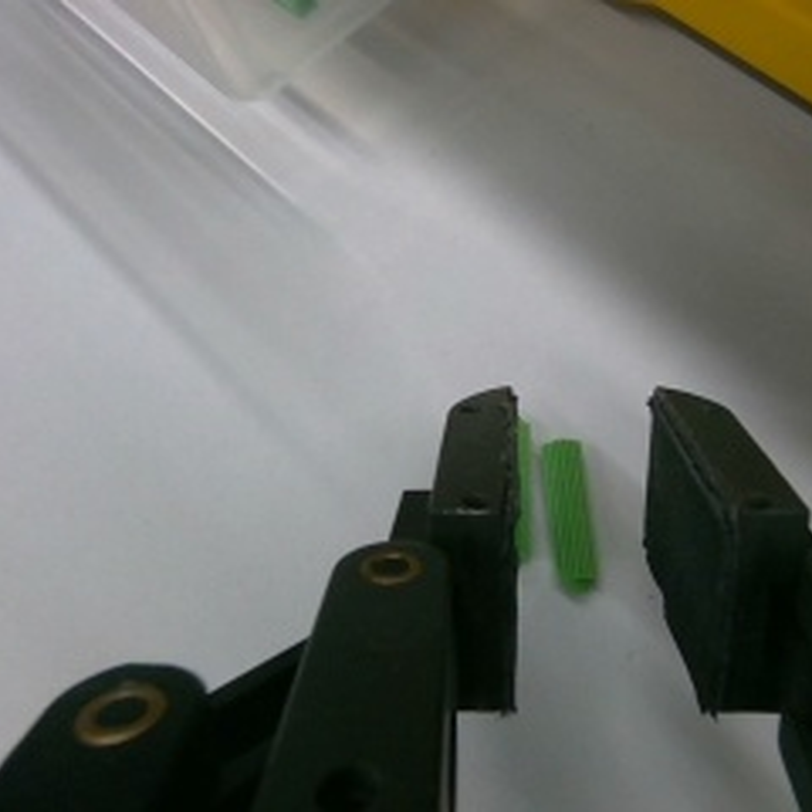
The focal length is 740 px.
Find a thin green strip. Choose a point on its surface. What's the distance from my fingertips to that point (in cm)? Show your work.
Where the fingertips would meet: pixel (577, 448), depth: about 11.2 cm
Thin green strip: pixel (563, 461), depth: about 12.5 cm
Ahead = object depth - fingertip depth = 12.5 - 11.2 = 1.3 cm
Right of the fingertips: about -0.1 cm
Down from the fingertips: about 0.3 cm
Total distance = sqrt(ahead^2 + right^2 + down^2) = sqrt(1.3^2 + (-0.1)^2 + 0.3^2) = 1.3 cm
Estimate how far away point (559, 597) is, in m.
0.12
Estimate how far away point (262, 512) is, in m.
0.13
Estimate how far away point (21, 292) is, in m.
0.15
